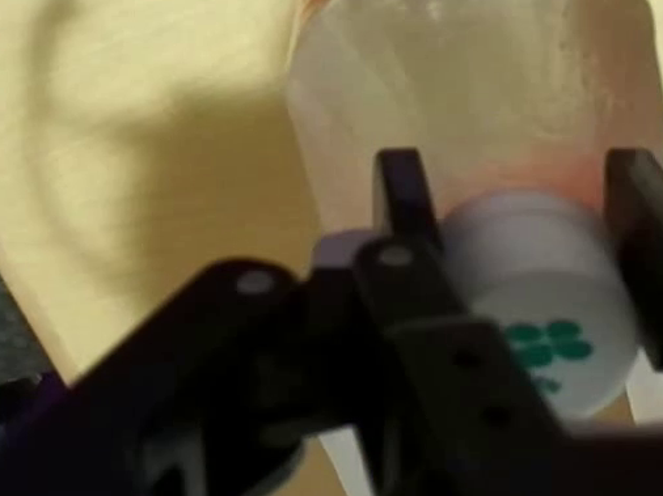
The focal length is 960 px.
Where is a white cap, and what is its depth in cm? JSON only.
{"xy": [531, 259], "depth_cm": 14.8}
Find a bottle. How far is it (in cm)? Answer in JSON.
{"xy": [473, 47], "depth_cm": 18.0}
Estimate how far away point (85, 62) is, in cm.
57.0
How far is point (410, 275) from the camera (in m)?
0.122
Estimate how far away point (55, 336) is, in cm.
63.7
